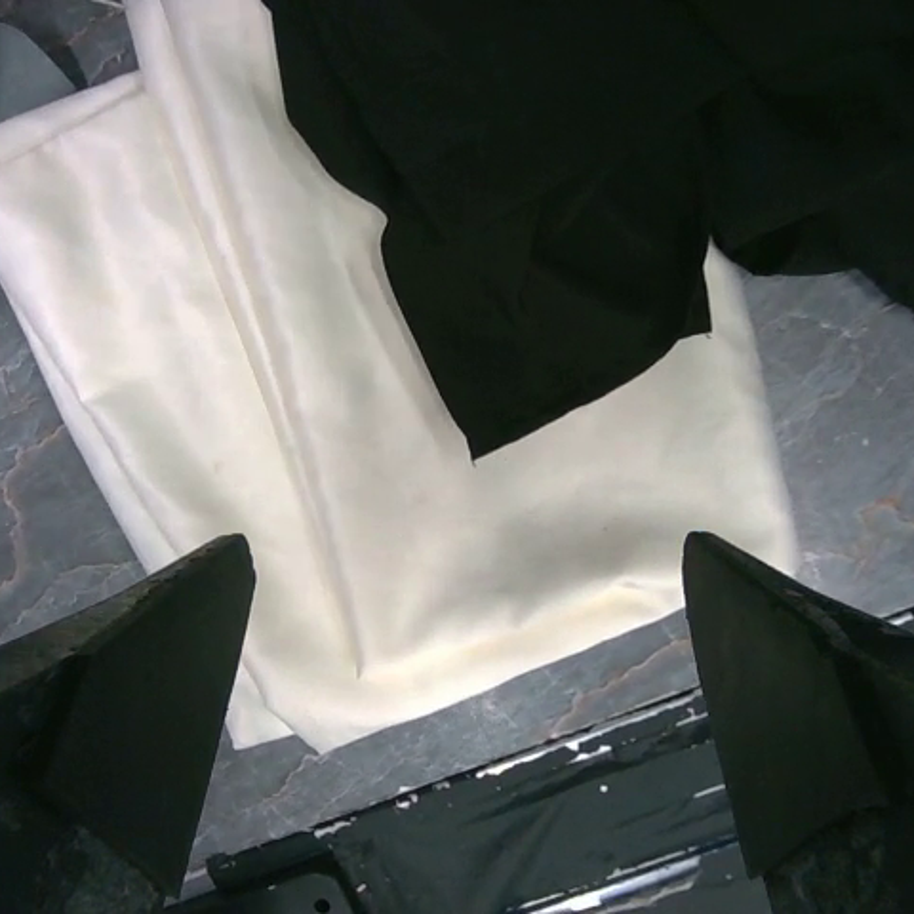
Relative to my fingers, the cream cloth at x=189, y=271 is on my left.
For the fingertips to be even with the cream cloth, the arm must advance 12.0 centimeters.
